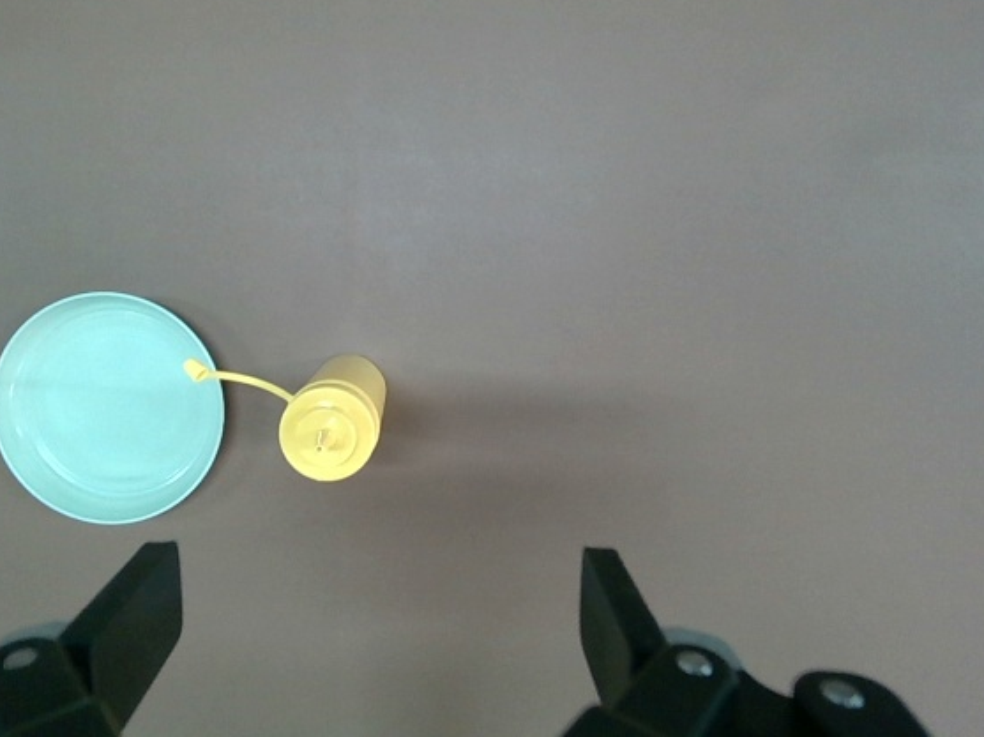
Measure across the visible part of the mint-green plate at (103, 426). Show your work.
Physical size ≈ 19.9 cm
Edges: (107, 292), (107, 524)
Size in the image = 524 - 292 = 232 px
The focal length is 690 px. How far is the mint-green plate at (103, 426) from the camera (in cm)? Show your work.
Distance = focal length × physical size / size in the image = 690 × 19.9 / 232 = 59.2 cm
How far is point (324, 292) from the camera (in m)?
0.59
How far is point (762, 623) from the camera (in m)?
0.61
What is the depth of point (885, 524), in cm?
60.2
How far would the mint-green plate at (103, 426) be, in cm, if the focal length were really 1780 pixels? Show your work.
Distance = focal length × physical size / size in the image = 1780 × 19.9 / 232 = 152.7 cm
